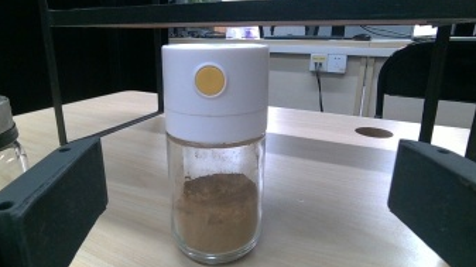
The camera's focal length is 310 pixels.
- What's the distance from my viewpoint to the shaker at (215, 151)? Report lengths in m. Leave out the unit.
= 0.166
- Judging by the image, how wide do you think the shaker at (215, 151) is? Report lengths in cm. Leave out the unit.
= 5.7
